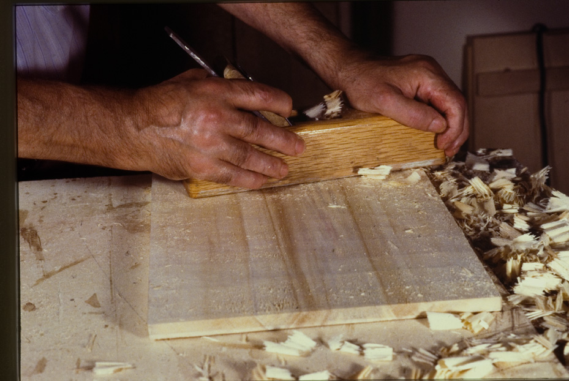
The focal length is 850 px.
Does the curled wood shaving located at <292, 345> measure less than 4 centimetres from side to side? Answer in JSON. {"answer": true}
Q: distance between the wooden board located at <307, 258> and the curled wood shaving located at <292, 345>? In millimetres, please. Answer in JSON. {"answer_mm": 94}
